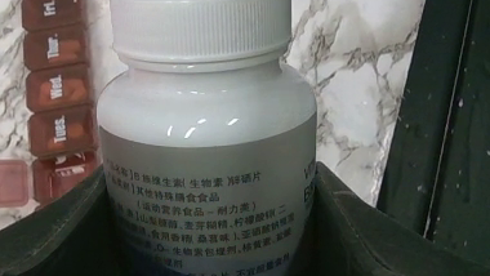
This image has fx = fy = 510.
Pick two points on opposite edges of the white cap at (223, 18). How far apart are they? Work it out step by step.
Actual span ≈ 3.6 cm
Endpoints: (113, 25), (290, 15)
Span in the image = √((290 − 113)² + (25 − 15)²) = 177 px
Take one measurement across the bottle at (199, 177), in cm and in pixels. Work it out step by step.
Actual span ≈ 4.5 cm
Endpoints: (106, 177), (312, 177)
Span in the image = 312 − 106 = 206 px
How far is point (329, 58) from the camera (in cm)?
34.9
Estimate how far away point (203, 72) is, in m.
0.095
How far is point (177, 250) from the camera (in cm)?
10.3
